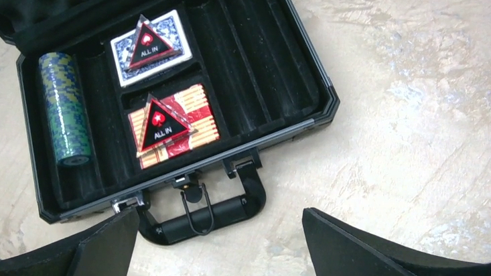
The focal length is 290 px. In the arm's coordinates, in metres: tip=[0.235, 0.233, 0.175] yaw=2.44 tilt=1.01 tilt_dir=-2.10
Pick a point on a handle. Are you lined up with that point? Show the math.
Handle: at (240, 208)
Going straight down, the gripper lands at: (260, 213)
Error right in the image ≈ -0.018 m
Error up in the image ≈ 0.006 m
Image right, in the arm's axes = (cos(yaw), sin(yaw)) = (cos(2.44), sin(2.44)) = (-0.764, 0.645)
Image up, in the arm's axes = (-sin(yaw), cos(yaw)) = (-0.645, -0.764)
Move = error right × image right + error up × image up = -0.018 × (-0.764, 0.645) + 0.006 × (-0.645, -0.764) = (0.010, -0.016) m
Target = tip + move = (0.235, 0.233) + (0.010, -0.016) = (0.245, 0.217) m
Distance to move = √(0.010² + (-0.016)²) = 0.019 m
Lined up (within 0.02 m)? 0.019 < 0.02, so yes
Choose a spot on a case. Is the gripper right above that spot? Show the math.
Case: at (254, 63)
Going straight down, the gripper lands at: (260, 213)
Error right in the image ≈ 0.000 m
Error up in the image ≈ 0.161 m
Image right, in the arm's axes = (cos(yaw), sin(yaw)) = (cos(2.44), sin(2.44)) = (-0.764, 0.645)
Image up, in the arm's axes = (-sin(yaw), cos(yaw)) = (-0.645, -0.764)
Move = error right × image right + error up × image up = 0.000 × (-0.764, 0.645) + 0.161 × (-0.645, -0.764) = (-0.104, -0.123) m
Target = tip + move = (0.235, 0.233) + (-0.104, -0.123) = (0.131, 0.110) m
Distance to move = √((-0.104)² + (-0.123)²) = 0.161 m
Lined up (within 0.02 m)? 0.161 ≥ 0.02, so no
